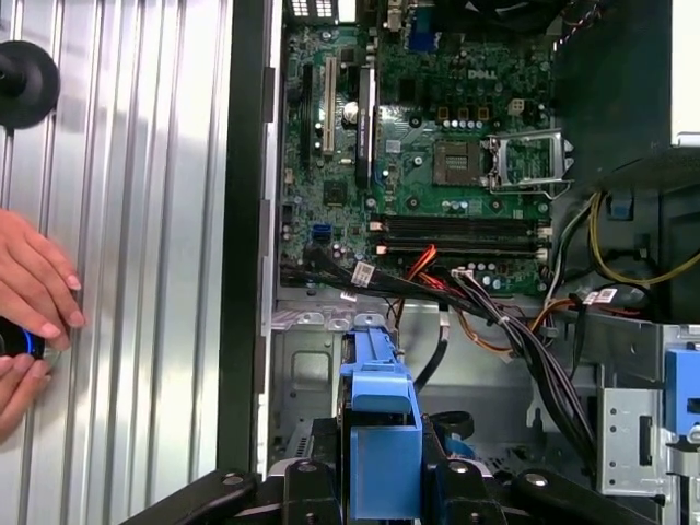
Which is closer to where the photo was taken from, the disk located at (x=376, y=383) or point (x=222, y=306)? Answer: disk located at (x=376, y=383)
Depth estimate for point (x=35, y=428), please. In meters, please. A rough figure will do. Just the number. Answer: 0.41
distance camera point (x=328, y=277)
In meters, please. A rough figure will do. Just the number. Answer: 0.34
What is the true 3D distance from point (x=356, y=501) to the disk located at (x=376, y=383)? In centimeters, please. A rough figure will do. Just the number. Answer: 3
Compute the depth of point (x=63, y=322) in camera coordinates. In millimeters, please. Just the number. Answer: 402
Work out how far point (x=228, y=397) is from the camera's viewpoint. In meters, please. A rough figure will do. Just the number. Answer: 0.23
